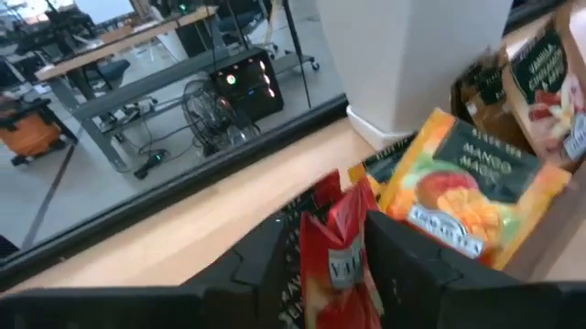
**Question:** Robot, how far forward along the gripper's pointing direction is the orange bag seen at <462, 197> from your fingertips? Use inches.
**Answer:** About 1.1 inches

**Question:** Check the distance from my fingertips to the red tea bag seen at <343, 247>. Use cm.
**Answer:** About 1.5 centimetres

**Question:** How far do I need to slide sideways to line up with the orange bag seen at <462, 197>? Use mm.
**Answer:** 68 millimetres to the right

